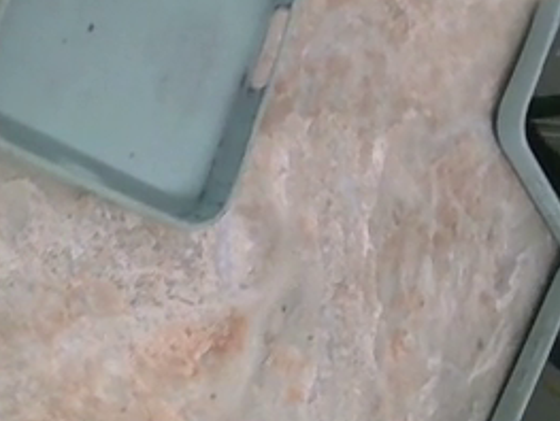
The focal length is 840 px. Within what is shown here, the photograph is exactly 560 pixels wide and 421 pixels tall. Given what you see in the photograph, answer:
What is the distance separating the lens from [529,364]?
0.338 meters

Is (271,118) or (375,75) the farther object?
(375,75)

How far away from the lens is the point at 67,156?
179mm

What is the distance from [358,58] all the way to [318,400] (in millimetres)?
103

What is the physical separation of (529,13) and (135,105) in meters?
0.197

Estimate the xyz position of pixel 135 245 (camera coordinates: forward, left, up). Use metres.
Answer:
(0.197, 0.034, -0.008)

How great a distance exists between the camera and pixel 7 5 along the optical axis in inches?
6.20

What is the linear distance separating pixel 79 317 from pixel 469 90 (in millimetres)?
173

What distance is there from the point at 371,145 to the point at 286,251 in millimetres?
48

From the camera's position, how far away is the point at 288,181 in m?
0.233

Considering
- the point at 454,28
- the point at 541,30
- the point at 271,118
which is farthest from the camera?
the point at 541,30

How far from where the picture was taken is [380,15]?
258mm

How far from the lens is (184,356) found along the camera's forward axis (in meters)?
0.211

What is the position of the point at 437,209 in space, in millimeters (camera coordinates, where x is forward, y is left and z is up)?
(290, -54, 1)

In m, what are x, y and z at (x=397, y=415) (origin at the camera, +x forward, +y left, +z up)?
(0.283, -0.039, -0.068)

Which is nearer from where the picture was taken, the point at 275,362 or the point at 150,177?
the point at 150,177

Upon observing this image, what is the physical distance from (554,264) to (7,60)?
267 mm

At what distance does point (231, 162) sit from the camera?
8.20 inches

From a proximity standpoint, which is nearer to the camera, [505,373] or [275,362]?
[275,362]

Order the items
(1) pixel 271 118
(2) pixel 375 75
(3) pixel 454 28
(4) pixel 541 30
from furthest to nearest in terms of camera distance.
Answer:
1. (4) pixel 541 30
2. (3) pixel 454 28
3. (2) pixel 375 75
4. (1) pixel 271 118

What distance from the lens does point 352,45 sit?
0.815ft

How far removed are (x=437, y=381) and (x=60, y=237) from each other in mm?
166

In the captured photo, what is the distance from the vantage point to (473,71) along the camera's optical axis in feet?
0.982
